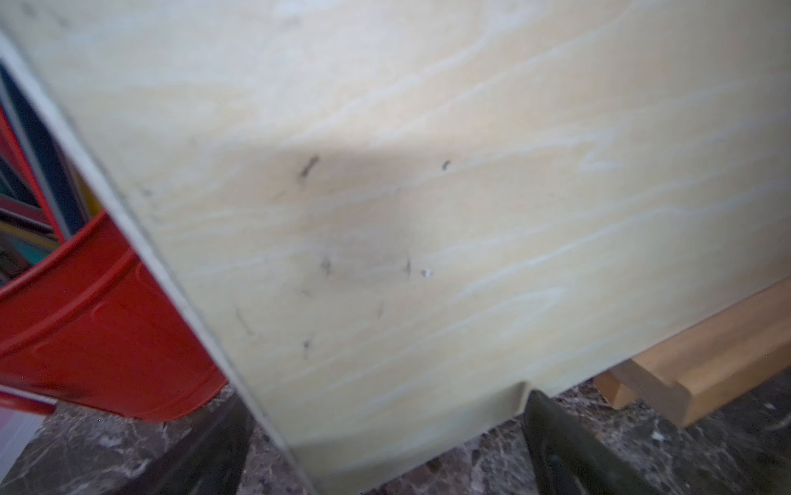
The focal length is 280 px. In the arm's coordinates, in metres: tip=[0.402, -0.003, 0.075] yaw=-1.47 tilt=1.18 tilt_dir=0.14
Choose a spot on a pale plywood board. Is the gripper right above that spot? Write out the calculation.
Pale plywood board: at (600, 220)
Where the gripper would land: (386, 403)
Error right in the picture ≈ 0.063 m
Error up in the picture ≈ 0.030 m
Picture right, in the arm's axes = (cos(yaw), sin(yaw)) = (cos(-1.47), sin(-1.47)) = (0.101, -0.995)
Picture up, in the arm's axes = (-sin(yaw), cos(yaw)) = (0.995, 0.101)
Move = error right × picture right + error up × picture up = 0.063 × (0.101, -0.995) + 0.030 × (0.995, 0.101) = (0.036, -0.060) m
Target = tip + move = (0.402, -0.003) + (0.036, -0.060) = (0.438, -0.063) m
Distance to move = √(0.036² + (-0.060)²) = 0.070 m
Lined up (within 0.02 m)? 0.070 ≥ 0.02, so no
